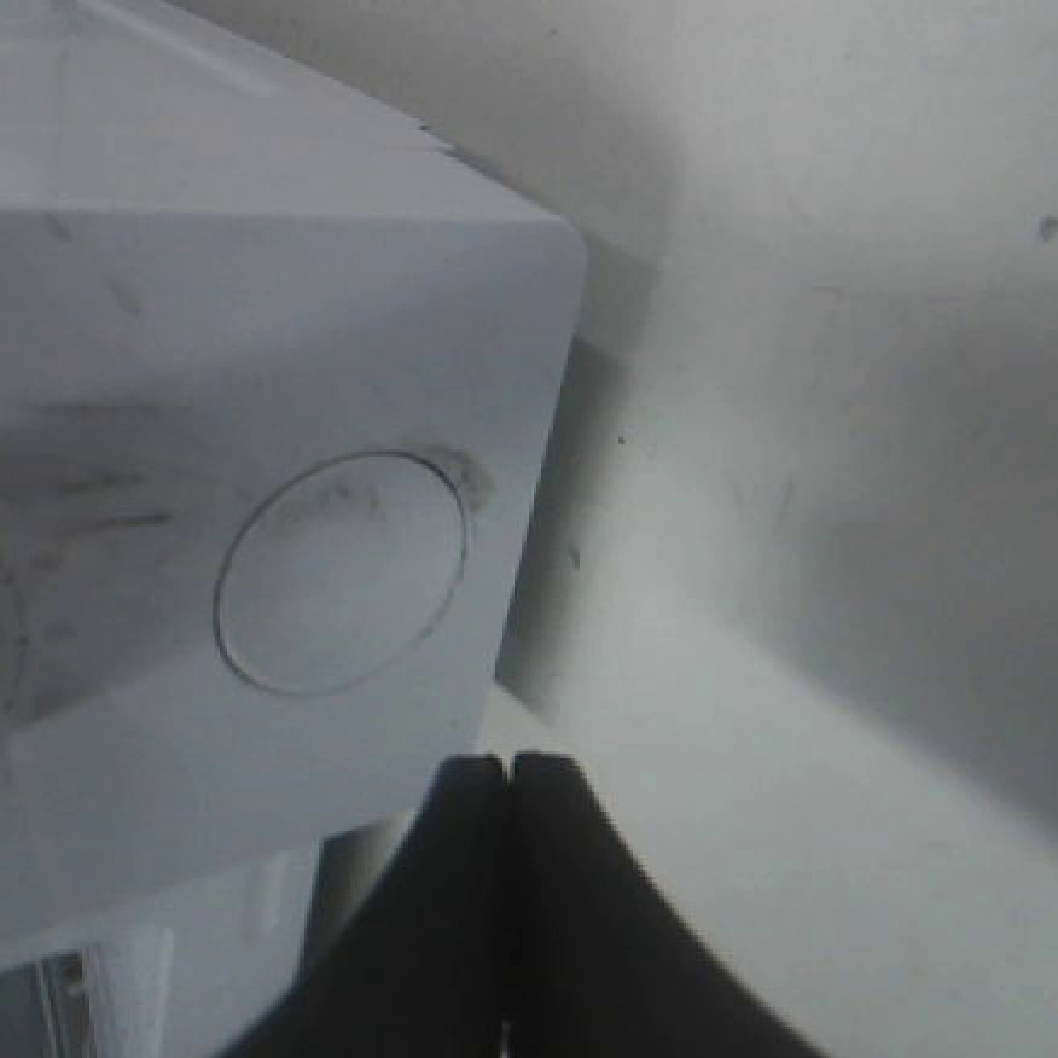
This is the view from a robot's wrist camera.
the small round button located at column 344, row 568 physical width: 1.4 inches
the small round button located at column 344, row 568 distance from lens: 5.9 inches
